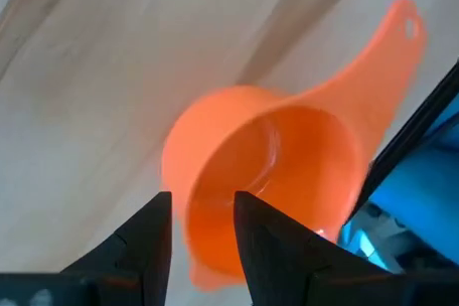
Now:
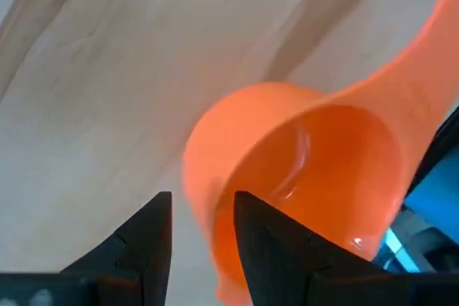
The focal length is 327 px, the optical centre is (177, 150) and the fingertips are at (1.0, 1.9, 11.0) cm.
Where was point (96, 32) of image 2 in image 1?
[83, 35]
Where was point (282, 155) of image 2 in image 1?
[253, 151]
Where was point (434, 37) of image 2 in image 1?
[384, 49]
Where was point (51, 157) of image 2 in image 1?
[38, 152]
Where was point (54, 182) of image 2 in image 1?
[40, 176]
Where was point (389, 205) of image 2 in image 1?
[348, 197]
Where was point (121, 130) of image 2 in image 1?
[104, 126]
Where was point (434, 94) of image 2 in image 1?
[383, 99]
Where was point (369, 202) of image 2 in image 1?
[332, 194]
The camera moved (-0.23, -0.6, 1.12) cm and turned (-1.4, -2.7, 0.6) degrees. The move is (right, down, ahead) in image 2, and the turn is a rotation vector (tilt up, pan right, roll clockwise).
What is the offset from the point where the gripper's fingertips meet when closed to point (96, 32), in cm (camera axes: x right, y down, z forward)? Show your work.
Match in image 1: (83, 35)
Lens distortion: small
Corrected for the turn = (83, 35) rotated by (1.4, 2.7, -0.6) degrees = (97, 28)
Disparity in y = 28 - 32 = -4 px, too small to triangulate
Estimated depth ≈ 12.6 cm
Right of the camera = (x - centre x) · depth / focal length = (96 - 177) · 12.6 / 327 = -3.1 cm
Down from the camera = (y - centre y) · depth / focal length = (32 - 150) · 12.6 / 327 = -4.5 cm
Offset = (right, down, depth) - fingertips = (-3.1, -4.5, 12.6) - (1.0, 1.9, 11.0) = (-4.1, -6.4, 1.6) cm
Between the fingers? no
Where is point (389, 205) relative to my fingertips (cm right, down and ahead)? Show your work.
Match in image 1: (348, 197)
Lens distortion: small
Corrected for the turn = (348, 197) rotated by (1.4, 2.7, -0.6) degrees = (368, 188)
Disparity in x = 368 - 389 = -21 px
Pixels from centre = 368 - 177 = 191 px
Depth = (focal length · move right - pixels from centre · move ahead) / disparity = (327 · (-0.23) - 191 · 1.12) / (-21) = (-75.21 - 213.92) / (-21) = -289.13 / (-21) = 13.8 cm
Right of the camera = (x - centre x) · depth / focal length = (389 - 177) · 13.8 / 327 = 8.9 cm
Down from the camera = (y - centre y) · depth / focal length = (205 - 150) · 13.8 / 327 = 2.3 cm
Offset = (right, down, depth) - fingertips = (8.9, 2.3, 13.8) - (1.0, 1.9, 11.0) = (7.9, 0.4, 2.8) cm
Between the fingers? no
